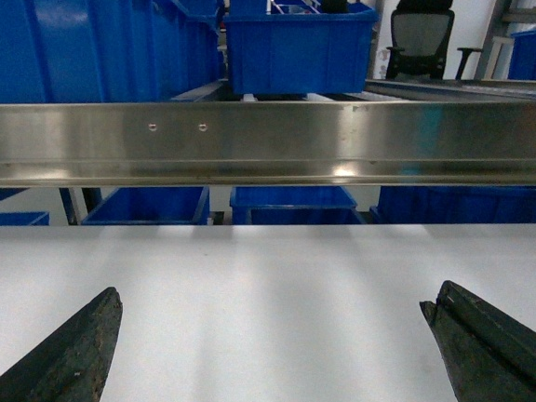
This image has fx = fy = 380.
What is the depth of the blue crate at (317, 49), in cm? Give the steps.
Actual span ≈ 32.7 cm
Edge pixels: (229, 56), (369, 46)
Span in the image = sqrt((369 - 229)^2 + (56 - 46)^2) = 140 px
Distance from the camera = focal length * actual span / span in the image = 380 * 32.7 / 140 = 88.8 cm
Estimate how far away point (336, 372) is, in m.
0.324
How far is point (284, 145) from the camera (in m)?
0.441
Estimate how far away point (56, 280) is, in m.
0.430
